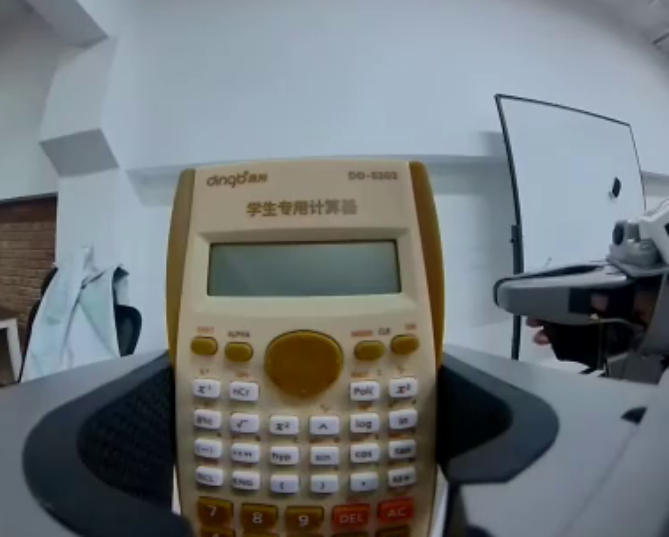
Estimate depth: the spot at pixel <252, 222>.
9.0 cm.

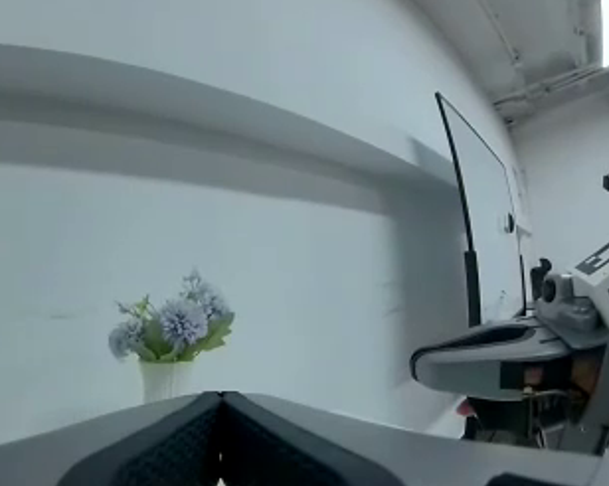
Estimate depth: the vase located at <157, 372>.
31.7 cm.

